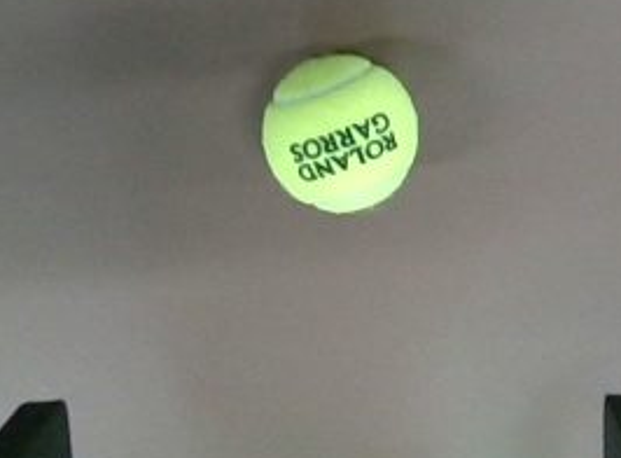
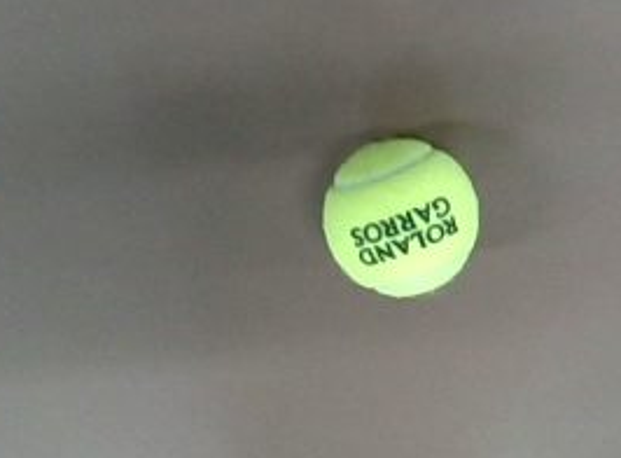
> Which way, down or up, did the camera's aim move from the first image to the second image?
up
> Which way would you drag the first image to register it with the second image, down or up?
down
